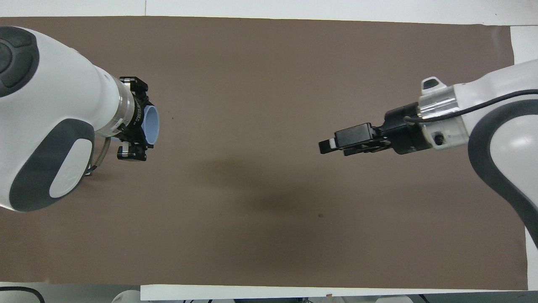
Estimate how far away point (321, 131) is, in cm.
85.3
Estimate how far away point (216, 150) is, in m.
0.850
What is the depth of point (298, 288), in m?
0.816
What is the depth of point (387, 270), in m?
0.820
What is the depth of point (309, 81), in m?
0.877
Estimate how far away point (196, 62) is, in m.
0.879
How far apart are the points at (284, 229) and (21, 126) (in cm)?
68.2
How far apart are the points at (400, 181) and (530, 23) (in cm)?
64.2
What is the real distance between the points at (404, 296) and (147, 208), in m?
0.832
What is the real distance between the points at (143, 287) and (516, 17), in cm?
138.3
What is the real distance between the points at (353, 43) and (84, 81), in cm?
78.2
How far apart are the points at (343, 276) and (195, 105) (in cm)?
66.1
